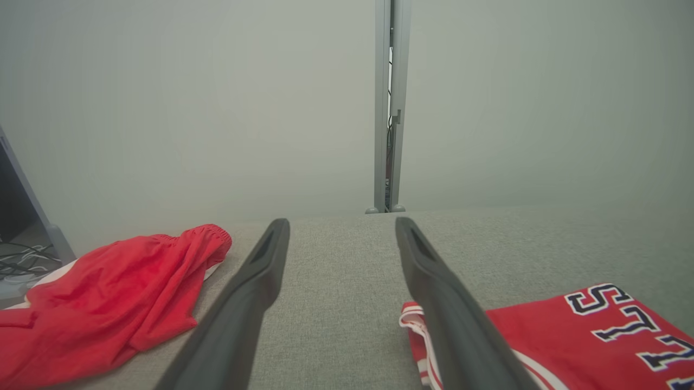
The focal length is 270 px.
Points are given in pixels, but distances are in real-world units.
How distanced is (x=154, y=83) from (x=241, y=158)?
0.246m

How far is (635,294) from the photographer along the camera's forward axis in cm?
25.1

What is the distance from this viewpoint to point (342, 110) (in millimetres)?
630

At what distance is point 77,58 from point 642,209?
3.848 feet

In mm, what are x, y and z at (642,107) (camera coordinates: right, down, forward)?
(762, -258, 642)

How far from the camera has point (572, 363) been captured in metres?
0.160

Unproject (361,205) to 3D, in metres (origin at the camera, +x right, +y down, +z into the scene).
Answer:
(0.041, -0.006, 0.741)

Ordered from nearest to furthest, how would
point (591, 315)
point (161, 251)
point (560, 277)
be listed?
point (591, 315) < point (560, 277) < point (161, 251)

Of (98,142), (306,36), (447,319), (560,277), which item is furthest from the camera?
(98,142)

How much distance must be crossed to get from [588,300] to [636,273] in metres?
0.135

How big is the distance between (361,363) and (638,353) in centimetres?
18.7

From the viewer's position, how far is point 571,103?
63.8 centimetres

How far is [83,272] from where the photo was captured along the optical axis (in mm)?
260

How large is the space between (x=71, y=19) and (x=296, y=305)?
77.9cm

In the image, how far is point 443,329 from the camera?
6.4cm

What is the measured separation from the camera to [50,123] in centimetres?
61.1

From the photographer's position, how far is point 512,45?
583mm

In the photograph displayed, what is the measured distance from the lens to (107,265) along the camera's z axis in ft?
0.860

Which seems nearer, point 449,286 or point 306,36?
point 449,286

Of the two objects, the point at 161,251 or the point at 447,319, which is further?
the point at 161,251

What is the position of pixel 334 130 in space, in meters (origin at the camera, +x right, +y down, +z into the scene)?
(-0.032, -0.188, 0.648)

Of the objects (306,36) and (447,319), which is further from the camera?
(306,36)

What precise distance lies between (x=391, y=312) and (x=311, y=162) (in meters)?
0.502
